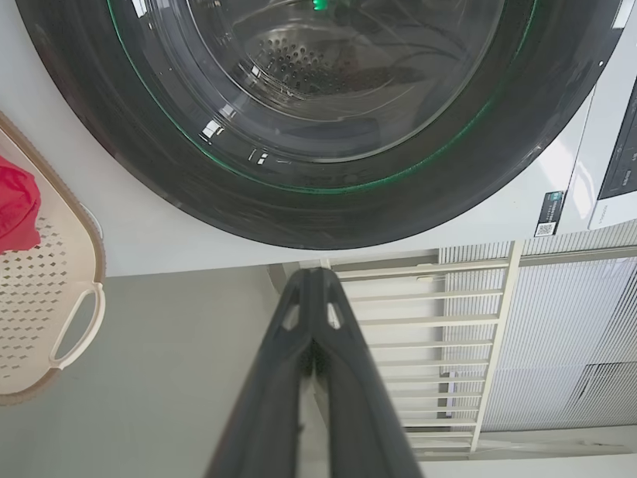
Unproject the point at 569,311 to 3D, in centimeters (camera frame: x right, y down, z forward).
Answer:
(135.2, 38.9, 198.5)

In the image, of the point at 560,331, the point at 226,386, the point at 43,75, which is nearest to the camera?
the point at 43,75

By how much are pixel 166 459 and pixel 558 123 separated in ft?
3.172

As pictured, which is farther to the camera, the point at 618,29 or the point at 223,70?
the point at 223,70

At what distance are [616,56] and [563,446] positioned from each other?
305.8cm

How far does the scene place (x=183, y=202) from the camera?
0.427 metres

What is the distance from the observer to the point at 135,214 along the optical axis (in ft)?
1.664

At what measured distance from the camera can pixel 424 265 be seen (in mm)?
1941

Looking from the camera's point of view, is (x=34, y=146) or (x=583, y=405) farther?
(x=583, y=405)

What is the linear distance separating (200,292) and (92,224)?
2.099 feet

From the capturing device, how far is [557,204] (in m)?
0.465

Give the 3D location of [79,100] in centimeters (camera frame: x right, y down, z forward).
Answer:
(-23.4, -13.6, 36.4)

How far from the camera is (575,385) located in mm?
2360

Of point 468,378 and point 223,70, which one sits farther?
point 468,378

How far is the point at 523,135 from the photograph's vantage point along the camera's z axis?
1.158 ft

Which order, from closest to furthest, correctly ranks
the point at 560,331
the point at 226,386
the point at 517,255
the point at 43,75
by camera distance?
1. the point at 43,75
2. the point at 226,386
3. the point at 517,255
4. the point at 560,331

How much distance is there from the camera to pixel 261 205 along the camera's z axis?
1.431 feet

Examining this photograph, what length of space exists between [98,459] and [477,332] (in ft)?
6.327

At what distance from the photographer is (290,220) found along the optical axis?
1.456 feet

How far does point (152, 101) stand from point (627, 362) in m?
2.866

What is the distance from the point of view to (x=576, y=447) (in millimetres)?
2509

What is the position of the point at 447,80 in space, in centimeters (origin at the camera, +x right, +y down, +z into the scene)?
(12.8, -15.5, 36.8)

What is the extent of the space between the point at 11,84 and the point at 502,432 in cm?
321.9
